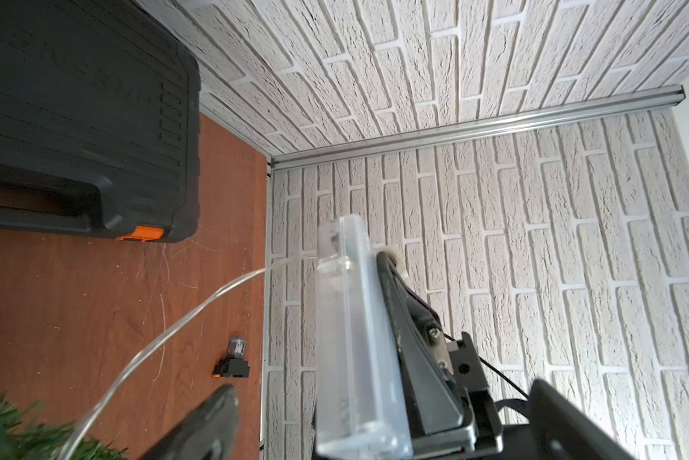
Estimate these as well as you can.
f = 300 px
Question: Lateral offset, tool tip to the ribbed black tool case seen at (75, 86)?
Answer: left by 12.5 in

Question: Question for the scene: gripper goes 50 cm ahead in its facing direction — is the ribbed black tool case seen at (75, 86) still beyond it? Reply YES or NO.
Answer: NO

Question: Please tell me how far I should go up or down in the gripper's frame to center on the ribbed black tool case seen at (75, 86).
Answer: up by 2.6 in

